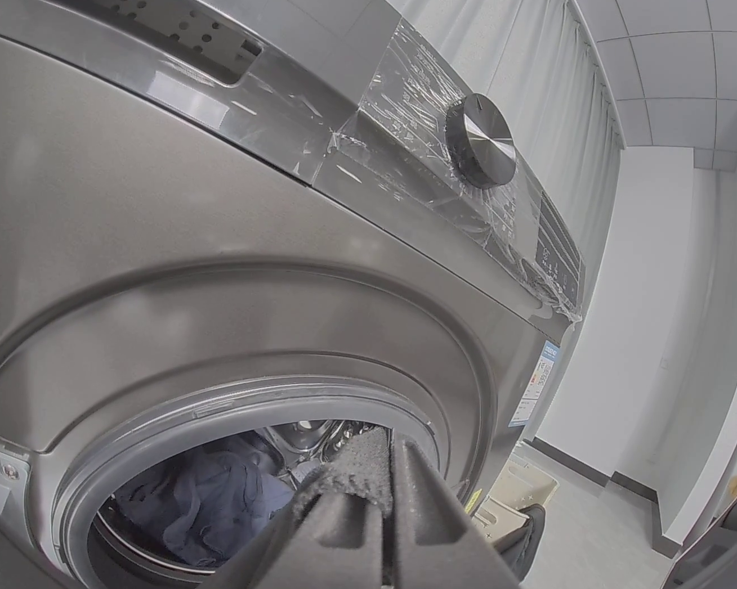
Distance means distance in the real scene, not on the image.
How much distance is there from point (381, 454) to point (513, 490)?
108.3 cm

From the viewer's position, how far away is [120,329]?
0.101 meters

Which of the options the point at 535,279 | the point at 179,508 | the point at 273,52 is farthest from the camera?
the point at 179,508

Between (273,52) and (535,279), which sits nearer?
(273,52)

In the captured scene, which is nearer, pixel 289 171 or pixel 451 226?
pixel 289 171

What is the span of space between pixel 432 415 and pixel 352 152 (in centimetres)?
20.3

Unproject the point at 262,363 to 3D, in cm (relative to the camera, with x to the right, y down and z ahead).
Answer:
(-5.4, 3.6, 14.4)

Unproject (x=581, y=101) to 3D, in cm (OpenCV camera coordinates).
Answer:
(136.0, -123.0, 136.6)

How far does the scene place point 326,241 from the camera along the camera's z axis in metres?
0.132

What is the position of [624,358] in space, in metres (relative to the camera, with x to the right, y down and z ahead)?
(1.885, 0.501, 1.692)

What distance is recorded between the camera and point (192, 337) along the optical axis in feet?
0.398

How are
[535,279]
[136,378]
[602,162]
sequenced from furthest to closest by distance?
[602,162], [535,279], [136,378]

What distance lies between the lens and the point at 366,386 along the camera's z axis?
0.180 m

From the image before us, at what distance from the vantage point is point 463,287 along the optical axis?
7.43 inches

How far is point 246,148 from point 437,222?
10.8 cm

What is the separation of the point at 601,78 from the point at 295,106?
9.300 ft

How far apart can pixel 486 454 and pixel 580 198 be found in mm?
1920

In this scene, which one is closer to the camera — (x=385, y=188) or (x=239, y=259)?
(x=239, y=259)

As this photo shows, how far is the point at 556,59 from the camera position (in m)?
1.121

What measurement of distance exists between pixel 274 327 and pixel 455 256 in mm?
115

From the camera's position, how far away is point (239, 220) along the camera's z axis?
0.110 m

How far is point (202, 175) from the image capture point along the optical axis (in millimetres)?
98

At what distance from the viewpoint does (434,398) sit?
0.227 metres
